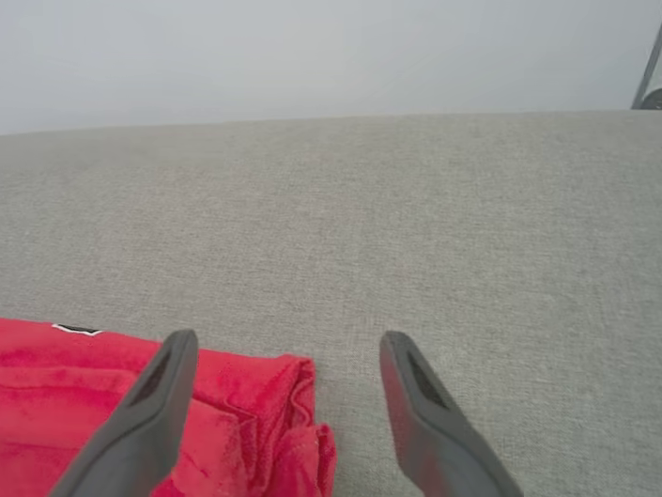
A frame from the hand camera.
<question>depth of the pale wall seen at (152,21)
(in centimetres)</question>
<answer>58 centimetres</answer>
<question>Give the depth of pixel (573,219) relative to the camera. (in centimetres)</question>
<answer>30 centimetres</answer>
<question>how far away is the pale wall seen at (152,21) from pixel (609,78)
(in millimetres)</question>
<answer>551 millimetres</answer>
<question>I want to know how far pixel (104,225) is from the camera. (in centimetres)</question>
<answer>34 centimetres</answer>
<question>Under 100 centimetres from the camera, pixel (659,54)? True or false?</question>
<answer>true</answer>
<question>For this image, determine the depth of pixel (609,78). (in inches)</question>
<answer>22 inches</answer>
